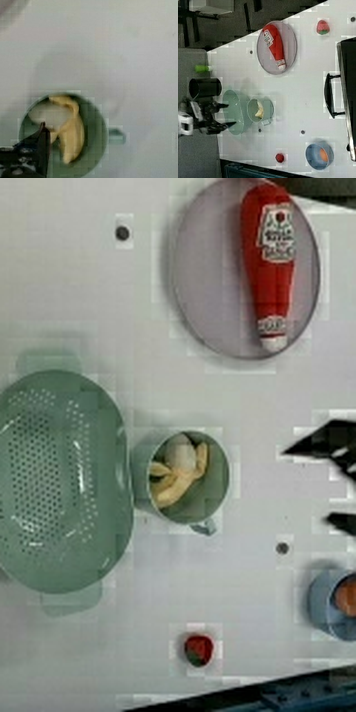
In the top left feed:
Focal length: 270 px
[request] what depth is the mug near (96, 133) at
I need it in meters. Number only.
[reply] 0.40
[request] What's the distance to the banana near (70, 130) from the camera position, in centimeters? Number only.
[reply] 39
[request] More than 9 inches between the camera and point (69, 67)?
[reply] Yes
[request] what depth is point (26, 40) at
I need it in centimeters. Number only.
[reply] 41
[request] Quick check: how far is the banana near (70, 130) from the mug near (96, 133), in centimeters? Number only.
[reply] 4
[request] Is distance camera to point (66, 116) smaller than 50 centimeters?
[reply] Yes
